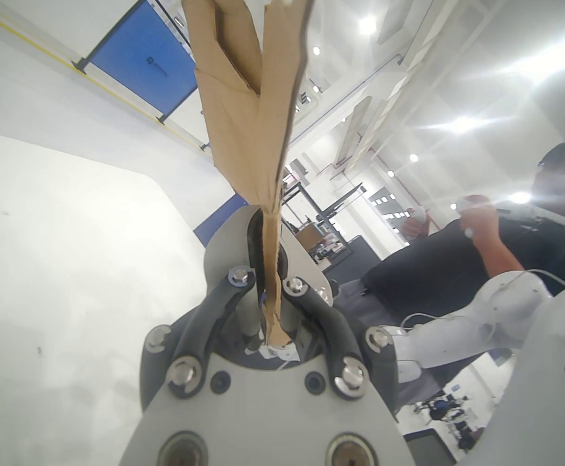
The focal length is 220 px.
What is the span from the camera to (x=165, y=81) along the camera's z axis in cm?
315.0

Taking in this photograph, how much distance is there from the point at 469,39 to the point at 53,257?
5.423 meters

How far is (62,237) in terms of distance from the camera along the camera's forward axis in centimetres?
33.1

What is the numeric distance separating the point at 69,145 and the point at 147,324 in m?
1.898

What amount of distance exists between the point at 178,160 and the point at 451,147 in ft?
17.752

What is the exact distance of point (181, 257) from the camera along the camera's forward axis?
23.41 inches

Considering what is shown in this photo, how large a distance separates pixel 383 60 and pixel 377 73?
0.813ft

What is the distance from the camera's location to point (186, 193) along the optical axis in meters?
2.858

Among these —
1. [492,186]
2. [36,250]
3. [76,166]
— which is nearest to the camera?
[36,250]

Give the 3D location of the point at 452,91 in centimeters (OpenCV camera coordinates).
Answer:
(315.4, -261.4, 401.1)

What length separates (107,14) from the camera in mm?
2009

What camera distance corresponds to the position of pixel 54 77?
5.763 feet

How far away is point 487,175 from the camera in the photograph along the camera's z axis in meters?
4.297

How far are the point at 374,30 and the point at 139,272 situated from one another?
5.628 metres

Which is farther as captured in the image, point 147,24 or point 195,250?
point 147,24

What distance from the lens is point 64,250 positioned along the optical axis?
32.0 cm

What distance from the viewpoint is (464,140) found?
4343 millimetres

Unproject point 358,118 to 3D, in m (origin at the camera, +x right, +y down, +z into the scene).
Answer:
(2.245, -3.385, 6.586)

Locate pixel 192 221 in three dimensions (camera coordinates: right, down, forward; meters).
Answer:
(-1.024, -0.130, 2.495)

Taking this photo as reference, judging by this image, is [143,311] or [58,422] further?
[143,311]

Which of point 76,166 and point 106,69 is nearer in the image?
point 76,166

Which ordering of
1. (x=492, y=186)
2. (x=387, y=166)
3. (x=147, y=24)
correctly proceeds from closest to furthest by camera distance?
(x=147, y=24)
(x=492, y=186)
(x=387, y=166)

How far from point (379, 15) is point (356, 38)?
80.6cm
